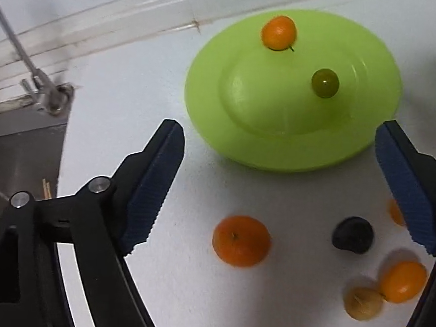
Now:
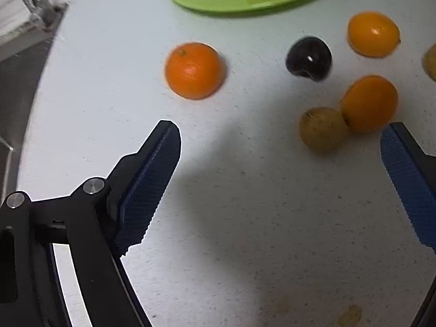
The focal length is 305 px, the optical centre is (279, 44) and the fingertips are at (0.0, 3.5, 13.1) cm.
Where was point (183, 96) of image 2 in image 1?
[231, 264]
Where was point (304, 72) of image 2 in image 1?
[348, 248]
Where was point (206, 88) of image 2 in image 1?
[253, 261]
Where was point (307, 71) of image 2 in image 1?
[351, 248]
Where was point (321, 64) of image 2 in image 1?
[365, 243]
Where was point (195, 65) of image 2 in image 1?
[245, 245]
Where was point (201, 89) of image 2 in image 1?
[248, 261]
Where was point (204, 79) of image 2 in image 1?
[251, 253]
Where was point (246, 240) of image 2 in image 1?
out of view
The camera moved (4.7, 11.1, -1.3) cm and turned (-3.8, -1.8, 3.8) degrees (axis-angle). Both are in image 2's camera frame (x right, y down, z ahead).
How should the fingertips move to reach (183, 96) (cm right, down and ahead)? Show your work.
Same point in image 1: (231, 264)
Lens distortion: too large to triangulate
Estimated depth ~ 19.8 cm
Right of the camera ~ -6.5 cm
Down from the camera ~ 3.6 cm
From the fingertips = (right, down, depth) - fingertips = (-6.5, 3.6, 19.8) - (0.0, 3.5, 13.1) = (-6.5, 0.1, 6.7) cm
Would the fingertips close on that exact spot? no
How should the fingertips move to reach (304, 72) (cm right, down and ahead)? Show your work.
Same point in image 1: (348, 248)
Lens distortion: too large to triangulate
Estimated depth ~ 19.6 cm
Right of the camera = (x - centre x) * depth / focal length = (304 - 279) * 19.6 / 305 = 1.6 cm
Down from the camera = (y - centre y) * depth / focal length = (72 - 44) * 19.6 / 305 = 1.8 cm
From the fingertips = (right, down, depth) - fingertips = (1.6, 1.8, 19.6) - (0.0, 3.5, 13.1) = (1.6, -1.7, 6.5) cm
Would the fingertips close on that exact spot? no
